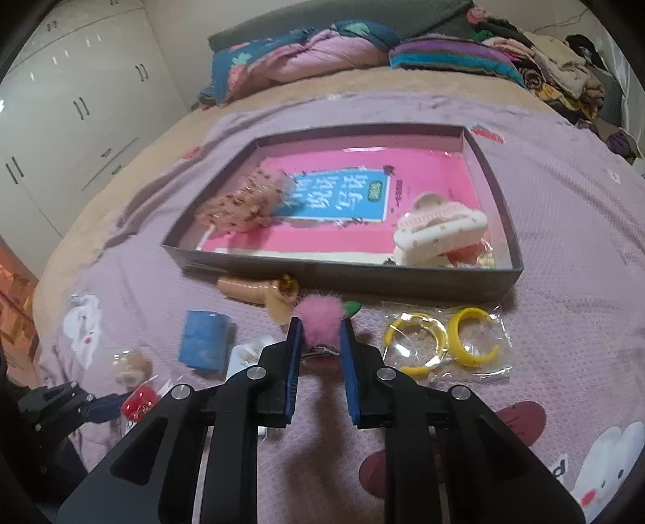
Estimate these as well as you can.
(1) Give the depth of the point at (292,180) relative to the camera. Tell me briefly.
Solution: Roughly 23.0 cm.
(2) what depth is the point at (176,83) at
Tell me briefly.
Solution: About 181.8 cm.
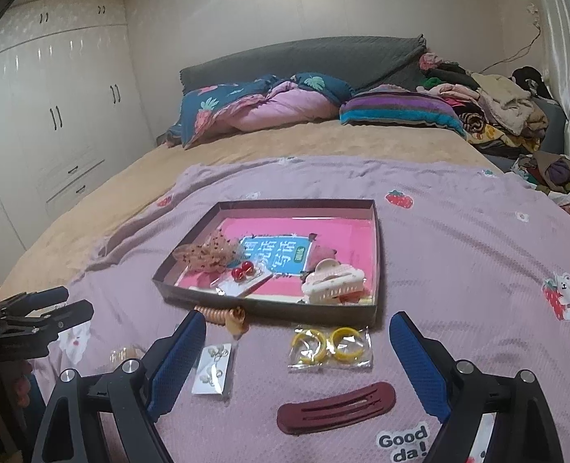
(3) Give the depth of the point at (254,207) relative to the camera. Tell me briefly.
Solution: Roughly 47.7 cm.
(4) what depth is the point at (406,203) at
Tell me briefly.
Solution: About 43.7 cm.
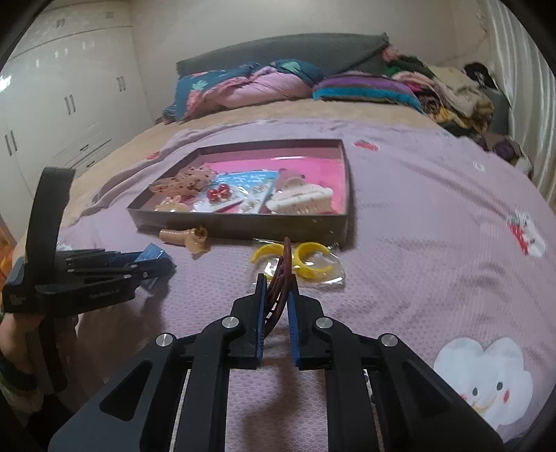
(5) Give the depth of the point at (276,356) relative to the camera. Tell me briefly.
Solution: Roughly 13.0 cm.
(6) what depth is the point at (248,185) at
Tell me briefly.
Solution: About 31.9 cm.
